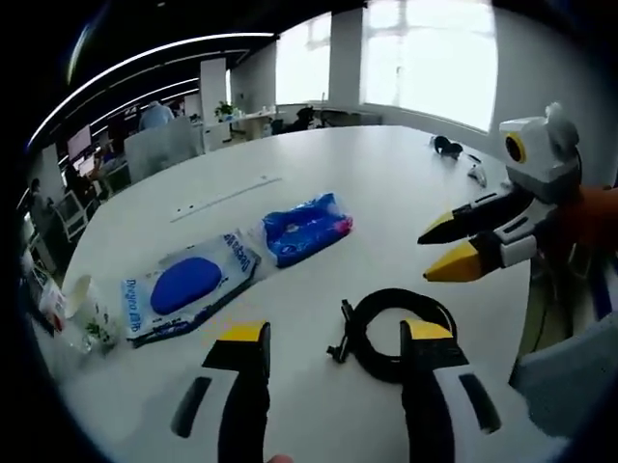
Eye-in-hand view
the surface at (275,120) depth (from camera): 2289mm
the surface at (210,105) camera range: 3796mm
proximity winner the surface at (228,314) vs the surface at (247,154): the surface at (228,314)
